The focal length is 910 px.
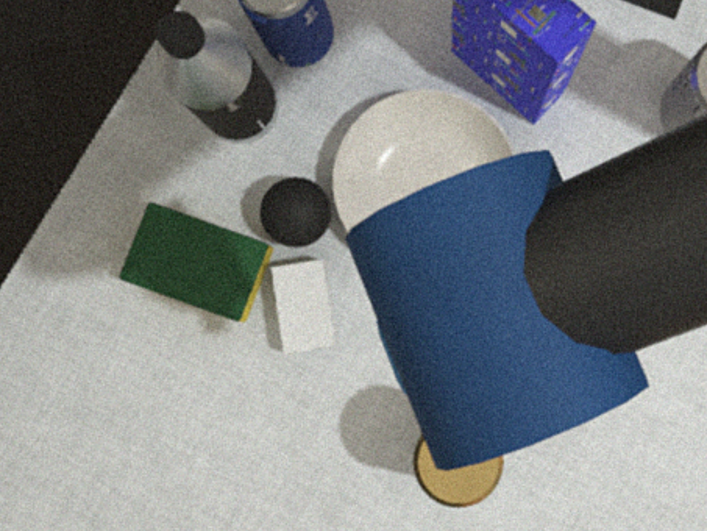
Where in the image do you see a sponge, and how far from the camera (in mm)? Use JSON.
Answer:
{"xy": [197, 263], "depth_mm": 781}

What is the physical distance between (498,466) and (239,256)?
0.280 meters

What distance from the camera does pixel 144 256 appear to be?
786mm

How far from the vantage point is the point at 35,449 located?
812mm

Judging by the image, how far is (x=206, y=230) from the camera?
783 mm

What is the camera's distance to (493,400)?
245 mm

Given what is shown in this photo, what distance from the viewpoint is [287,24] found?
709 millimetres

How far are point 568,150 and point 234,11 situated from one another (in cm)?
32.4

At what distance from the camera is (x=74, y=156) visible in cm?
132.4

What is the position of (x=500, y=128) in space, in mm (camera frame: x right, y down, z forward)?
(124, -116, 762)

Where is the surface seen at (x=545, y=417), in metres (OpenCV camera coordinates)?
(0.052, 0.041, 0.242)

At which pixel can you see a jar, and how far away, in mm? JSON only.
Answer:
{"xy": [284, 2], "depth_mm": 689}

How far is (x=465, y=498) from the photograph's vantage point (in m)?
0.652

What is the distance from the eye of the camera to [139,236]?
788 millimetres

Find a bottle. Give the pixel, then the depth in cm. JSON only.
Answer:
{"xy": [216, 77], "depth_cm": 66.9}

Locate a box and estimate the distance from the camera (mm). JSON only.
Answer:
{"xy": [305, 306], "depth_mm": 767}
